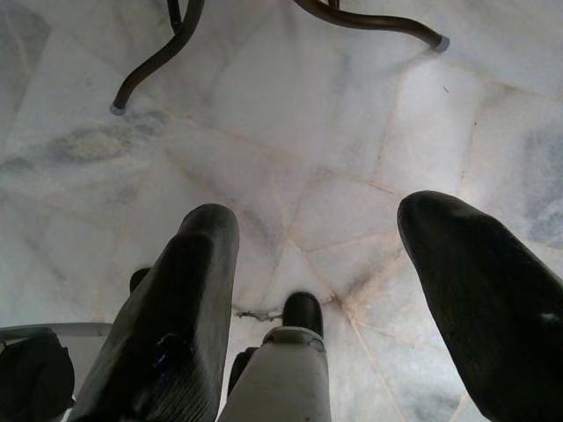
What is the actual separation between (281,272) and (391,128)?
0.326m

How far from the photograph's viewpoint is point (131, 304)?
6.3 cm

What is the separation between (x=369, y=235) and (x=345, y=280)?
0.299 ft

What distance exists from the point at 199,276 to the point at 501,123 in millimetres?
708

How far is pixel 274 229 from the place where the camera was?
25.56 inches

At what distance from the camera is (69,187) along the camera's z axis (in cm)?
70.2

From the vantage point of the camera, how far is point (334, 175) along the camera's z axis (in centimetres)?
64.5

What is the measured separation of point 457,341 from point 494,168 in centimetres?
64.9

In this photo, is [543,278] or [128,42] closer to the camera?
[543,278]

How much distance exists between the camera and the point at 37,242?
2.298 feet

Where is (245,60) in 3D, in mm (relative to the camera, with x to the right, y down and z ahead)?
(-70, -283, 679)

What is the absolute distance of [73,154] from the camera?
70.7cm

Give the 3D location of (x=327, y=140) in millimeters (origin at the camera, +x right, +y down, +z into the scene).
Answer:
(83, -123, 651)

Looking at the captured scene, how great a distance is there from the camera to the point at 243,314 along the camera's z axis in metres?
0.644

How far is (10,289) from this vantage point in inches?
27.55

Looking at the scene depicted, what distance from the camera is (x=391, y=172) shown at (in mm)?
636

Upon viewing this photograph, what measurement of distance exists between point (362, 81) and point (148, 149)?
0.427 meters

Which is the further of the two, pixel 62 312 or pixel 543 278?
pixel 62 312

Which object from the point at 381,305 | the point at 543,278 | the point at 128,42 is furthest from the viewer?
the point at 128,42

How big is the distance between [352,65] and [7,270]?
30.77 inches

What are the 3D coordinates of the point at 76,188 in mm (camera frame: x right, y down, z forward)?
(-408, -38, 700)

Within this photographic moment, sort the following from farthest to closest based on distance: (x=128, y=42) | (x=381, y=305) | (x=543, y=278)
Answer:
(x=128, y=42) > (x=381, y=305) > (x=543, y=278)

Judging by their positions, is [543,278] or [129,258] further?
[129,258]
